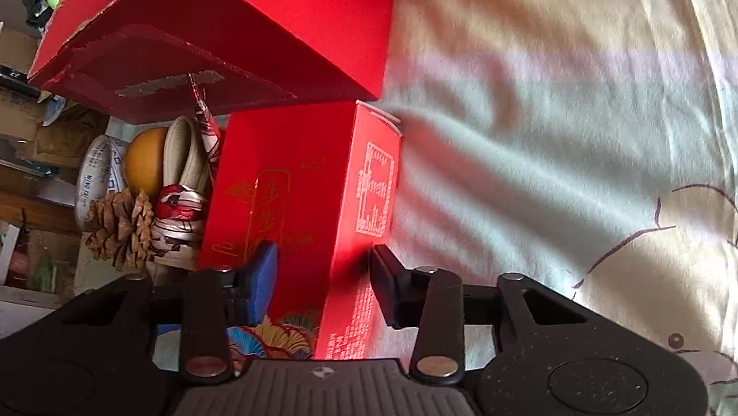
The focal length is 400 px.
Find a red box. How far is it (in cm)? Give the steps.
Pixel: (305, 180)
Endpoints: (280, 319), (322, 104)
Size in pixels = sqrt((322 - 280)^2 + (319 - 104)^2) = 219 px
Physical size: about 7.7 cm
Depth = focal length * physical size / size in pixels = 400 * 7.7 / 219 = 14.1 cm
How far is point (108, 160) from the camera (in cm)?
29.1
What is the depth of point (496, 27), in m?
0.162
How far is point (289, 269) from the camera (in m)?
0.132
